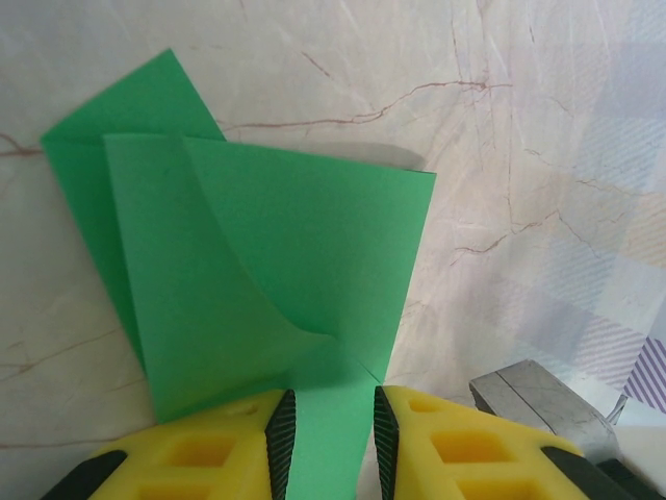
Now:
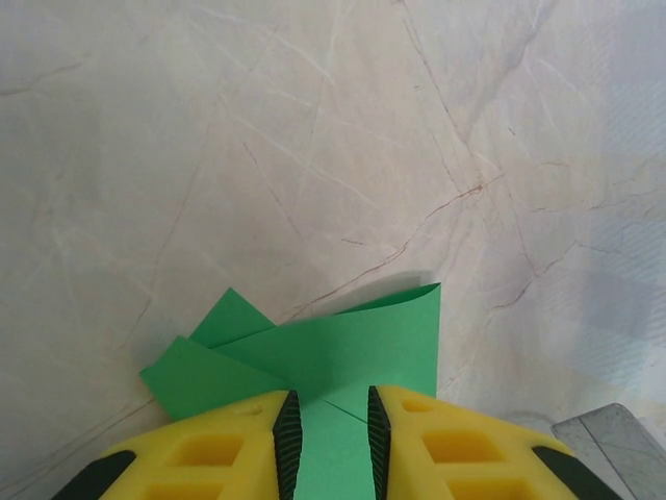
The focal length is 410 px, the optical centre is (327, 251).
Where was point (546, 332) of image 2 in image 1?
[506, 303]
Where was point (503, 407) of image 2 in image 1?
[444, 373]
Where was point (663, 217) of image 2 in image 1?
[632, 227]
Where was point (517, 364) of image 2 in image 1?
[470, 327]
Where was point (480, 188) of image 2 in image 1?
[483, 86]
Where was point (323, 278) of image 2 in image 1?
[265, 97]
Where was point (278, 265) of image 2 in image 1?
[201, 38]
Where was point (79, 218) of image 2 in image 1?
out of view
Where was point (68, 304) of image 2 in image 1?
out of view
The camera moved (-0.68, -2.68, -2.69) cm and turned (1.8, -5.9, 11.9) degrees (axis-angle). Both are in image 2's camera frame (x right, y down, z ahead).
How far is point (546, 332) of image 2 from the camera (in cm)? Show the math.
Same point in image 1: (506, 303)
Lens distortion: small
Without the rotation = (506, 303) rotated by (-1.8, 5.9, -11.9) degrees = (568, 274)
Parallax in y = 274 - 332 = -58 px
Pixels from centre = 274 - 251 = 23 px
Depth = (focal length * move down - pixels from centre * move ahead) / parallax = (410 * (-2.68) - 23 * (-2.69)) / (-58) = (-1098.8 - (-61.87)) / (-58) = -1036.93 / (-58) = 17.9 cm
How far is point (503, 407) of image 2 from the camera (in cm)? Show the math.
Same point in image 1: (444, 373)
Lens distortion: small
Without the rotation = (444, 373) rotated by (-1.8, 5.9, -11.9) degrees = (518, 359)
Parallax in y = 359 - 407 = -48 px
Pixels from centre = 359 - 251 = 108 px
Depth = (focal length * move down - pixels from centre * move ahead) / parallax = (410 * (-2.68) - 108 * (-2.69)) / (-48) = (-1098.8 - (-290.52)) / (-48) = -808.28 / (-48) = 16.8 cm
